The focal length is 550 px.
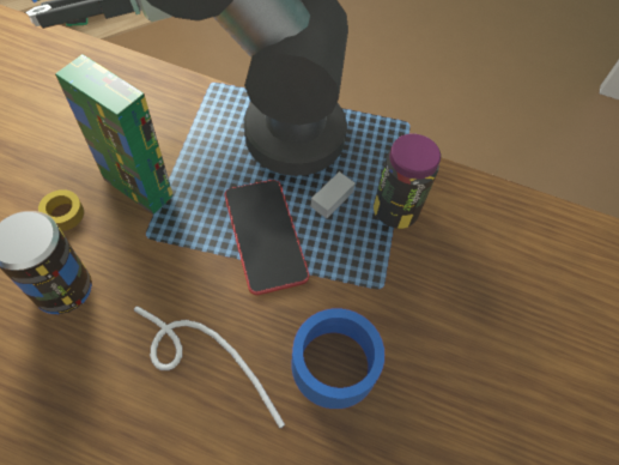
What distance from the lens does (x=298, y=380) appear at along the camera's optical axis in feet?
1.875

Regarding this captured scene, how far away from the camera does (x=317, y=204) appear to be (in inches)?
27.38

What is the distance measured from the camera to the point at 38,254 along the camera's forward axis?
20.63 inches

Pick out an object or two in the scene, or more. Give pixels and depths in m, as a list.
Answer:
- jar (406, 180): 0.614 m
- box (117, 132): 0.567 m
- block (332, 194): 0.701 m

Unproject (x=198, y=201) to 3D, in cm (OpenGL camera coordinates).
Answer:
(-14.4, 4.0, -70.8)

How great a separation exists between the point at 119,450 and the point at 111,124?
0.331m

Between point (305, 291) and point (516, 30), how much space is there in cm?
167.5

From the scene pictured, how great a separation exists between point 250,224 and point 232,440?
0.256 metres

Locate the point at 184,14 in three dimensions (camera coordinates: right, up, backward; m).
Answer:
(-0.124, 0.216, -0.546)

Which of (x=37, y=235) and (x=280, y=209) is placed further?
(x=280, y=209)

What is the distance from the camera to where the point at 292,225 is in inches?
27.09

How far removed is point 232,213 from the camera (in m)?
0.692

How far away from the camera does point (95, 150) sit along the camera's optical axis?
2.140ft

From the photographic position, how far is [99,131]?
59.6cm

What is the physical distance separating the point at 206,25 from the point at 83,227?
1.364 m

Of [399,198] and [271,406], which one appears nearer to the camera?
[271,406]

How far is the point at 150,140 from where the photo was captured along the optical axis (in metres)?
0.603
